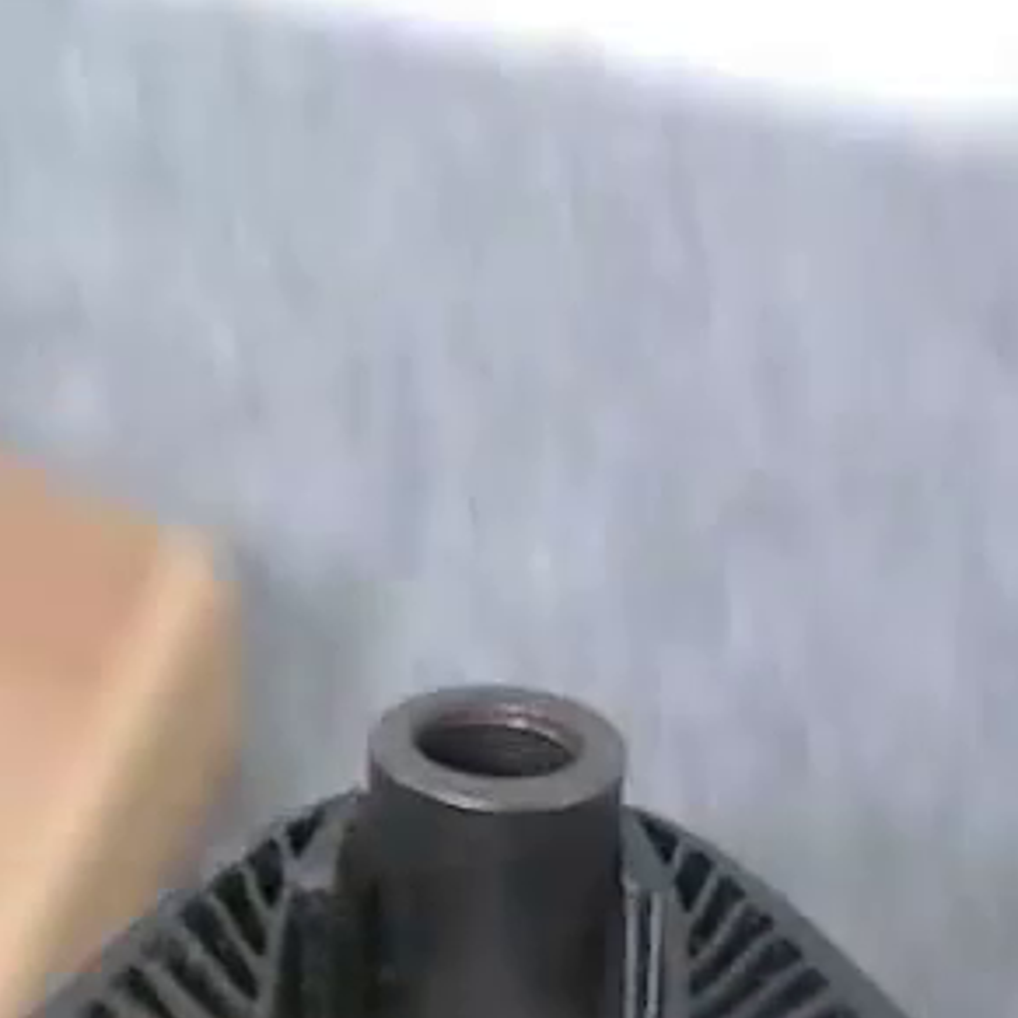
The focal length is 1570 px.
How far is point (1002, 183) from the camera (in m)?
0.304
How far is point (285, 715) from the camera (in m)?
0.221
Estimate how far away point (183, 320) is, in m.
0.261
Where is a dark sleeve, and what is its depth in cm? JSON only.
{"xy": [491, 946], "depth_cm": 10.8}
